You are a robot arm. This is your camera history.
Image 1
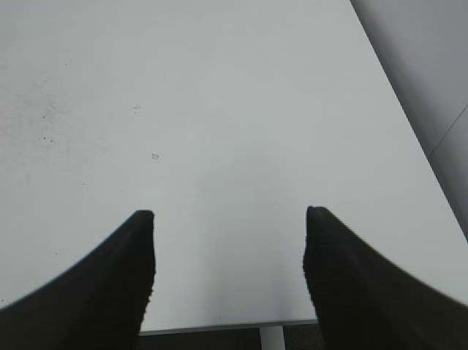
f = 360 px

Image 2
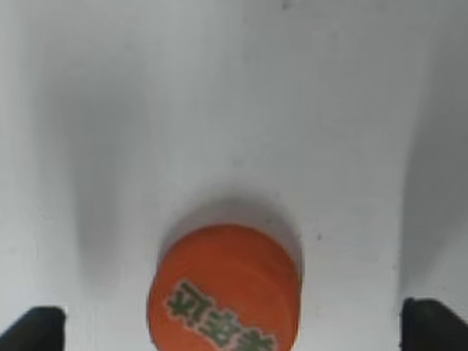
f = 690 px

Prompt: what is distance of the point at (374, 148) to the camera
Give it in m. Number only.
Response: 0.122

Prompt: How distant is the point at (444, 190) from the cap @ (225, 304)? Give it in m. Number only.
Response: 0.044

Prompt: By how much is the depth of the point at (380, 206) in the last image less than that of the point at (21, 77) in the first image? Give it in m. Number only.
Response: 0.354

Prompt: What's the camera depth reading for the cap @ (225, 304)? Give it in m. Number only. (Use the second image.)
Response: 0.123

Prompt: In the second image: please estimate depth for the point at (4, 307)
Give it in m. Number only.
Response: 0.141

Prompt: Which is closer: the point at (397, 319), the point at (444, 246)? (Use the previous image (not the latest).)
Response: point at (397, 319)

